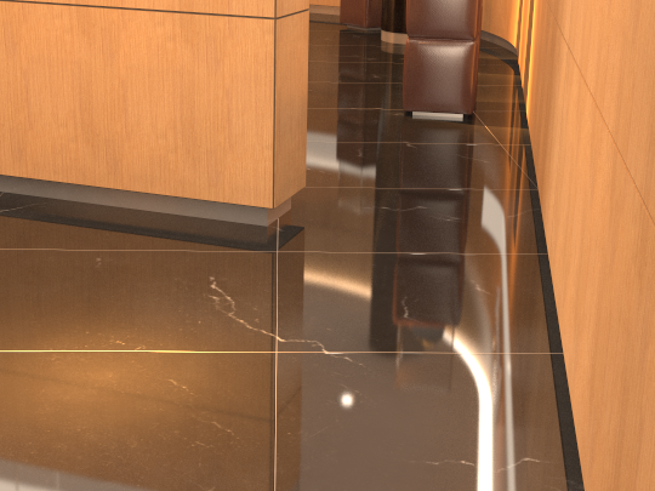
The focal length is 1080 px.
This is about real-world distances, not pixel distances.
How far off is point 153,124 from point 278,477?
237 centimetres

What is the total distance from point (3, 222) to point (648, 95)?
3.47 metres

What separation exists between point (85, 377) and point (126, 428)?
0.36 meters

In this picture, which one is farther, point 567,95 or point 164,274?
point 164,274

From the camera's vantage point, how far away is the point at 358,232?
15.6 feet

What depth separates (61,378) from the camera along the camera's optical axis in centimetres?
332

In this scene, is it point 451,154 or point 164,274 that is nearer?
point 164,274

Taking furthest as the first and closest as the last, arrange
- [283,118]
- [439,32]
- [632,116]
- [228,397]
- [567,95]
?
[439,32] > [283,118] > [567,95] > [228,397] > [632,116]

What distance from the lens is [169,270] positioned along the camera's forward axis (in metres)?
4.25

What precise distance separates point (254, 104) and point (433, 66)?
2.67 m

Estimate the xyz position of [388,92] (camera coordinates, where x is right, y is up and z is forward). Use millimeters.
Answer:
(455, 1135, 7945)

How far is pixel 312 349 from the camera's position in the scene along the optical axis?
3573mm

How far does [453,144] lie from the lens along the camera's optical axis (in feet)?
21.0

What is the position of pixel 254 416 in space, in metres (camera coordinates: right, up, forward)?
(-0.21, -0.49, 3.13)

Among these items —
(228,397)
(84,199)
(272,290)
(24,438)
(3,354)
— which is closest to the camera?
(24,438)

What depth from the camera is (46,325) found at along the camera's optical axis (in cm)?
371

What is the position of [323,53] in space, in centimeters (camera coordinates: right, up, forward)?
(-4, 173, 966)

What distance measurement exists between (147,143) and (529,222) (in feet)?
5.85

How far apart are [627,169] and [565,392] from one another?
1261 millimetres

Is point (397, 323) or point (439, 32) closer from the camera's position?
point (397, 323)

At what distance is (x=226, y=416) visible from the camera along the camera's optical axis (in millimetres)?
3122

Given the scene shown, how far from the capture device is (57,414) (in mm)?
3111

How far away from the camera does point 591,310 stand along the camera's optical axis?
267 centimetres
